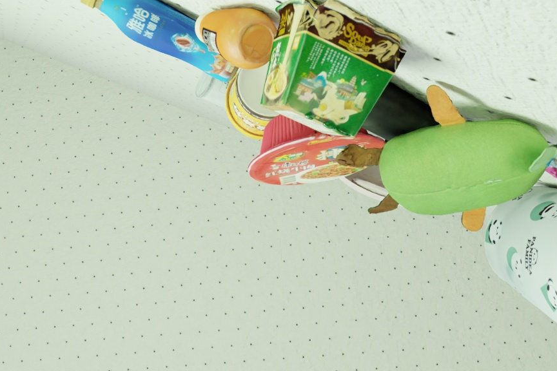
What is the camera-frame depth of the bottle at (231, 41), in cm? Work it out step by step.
Edge pixels: (195, 31), (276, 31)
Actual size parallel to the image plane ≈ 9.5 cm
Size in pixels = 276 − 195 = 81 px
Focal length ≈ 590 px
Distance from the camera = focal length × actual size / size in pixels = 590 × 9.5 / 81 = 69.2 cm
